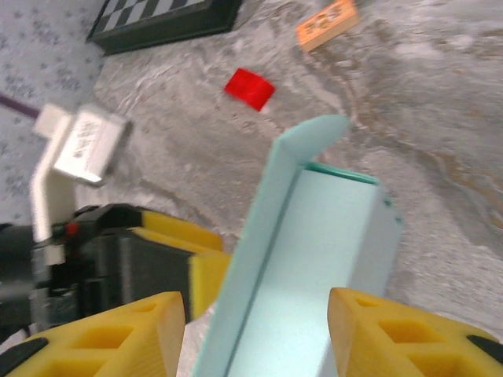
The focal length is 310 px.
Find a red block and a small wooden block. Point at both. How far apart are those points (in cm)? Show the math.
Red block: pixel (250, 88), depth ~ 33.1 cm
Small wooden block: pixel (338, 17), depth ~ 29.9 cm
Gap in the image plane ~ 10.5 cm
Depth gap = 33.1 - 29.9 = 3.2 cm
Total distance = sqrt(gap in the image plane**2 + depth gap**2) = sqrt(10.5**2 + 3.2**2) = 11.0 cm
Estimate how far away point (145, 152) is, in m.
0.44
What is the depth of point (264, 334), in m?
0.14
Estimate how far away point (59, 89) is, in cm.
59.9
